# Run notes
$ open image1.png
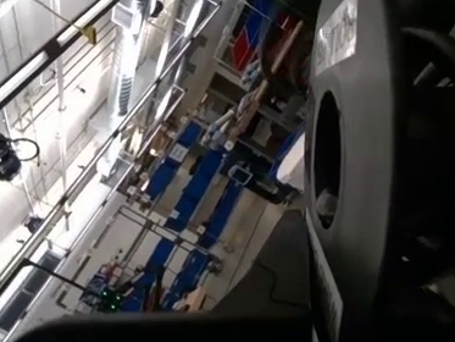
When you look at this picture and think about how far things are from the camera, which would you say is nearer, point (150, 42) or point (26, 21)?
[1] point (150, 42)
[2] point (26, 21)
[2] point (26, 21)
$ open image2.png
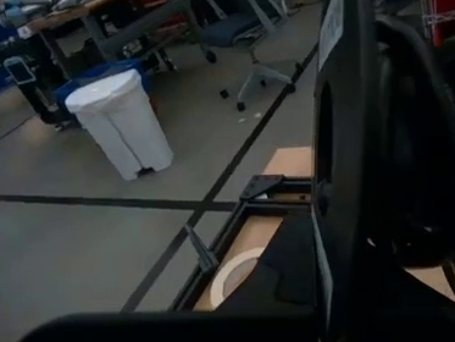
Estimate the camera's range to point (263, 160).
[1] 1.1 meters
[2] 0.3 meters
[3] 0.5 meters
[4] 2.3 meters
[4] 2.3 meters
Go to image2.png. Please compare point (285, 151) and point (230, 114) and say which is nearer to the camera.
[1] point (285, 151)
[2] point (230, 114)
[1] point (285, 151)
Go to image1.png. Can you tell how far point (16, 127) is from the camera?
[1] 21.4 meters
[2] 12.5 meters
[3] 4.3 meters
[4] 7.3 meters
[3] 4.3 meters
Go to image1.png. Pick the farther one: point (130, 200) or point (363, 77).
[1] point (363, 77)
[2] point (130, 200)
[2] point (130, 200)
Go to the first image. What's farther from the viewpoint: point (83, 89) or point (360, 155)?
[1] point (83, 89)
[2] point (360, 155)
[1] point (83, 89)
